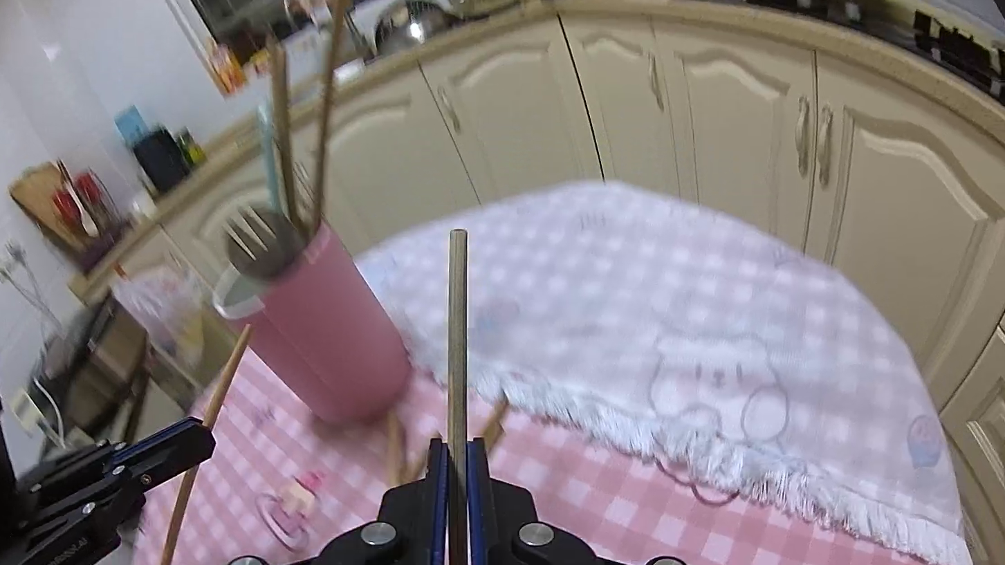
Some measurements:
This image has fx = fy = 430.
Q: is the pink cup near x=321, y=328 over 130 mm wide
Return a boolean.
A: False
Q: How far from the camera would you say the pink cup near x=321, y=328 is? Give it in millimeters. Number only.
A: 217
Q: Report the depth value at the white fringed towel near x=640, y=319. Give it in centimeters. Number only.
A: 23
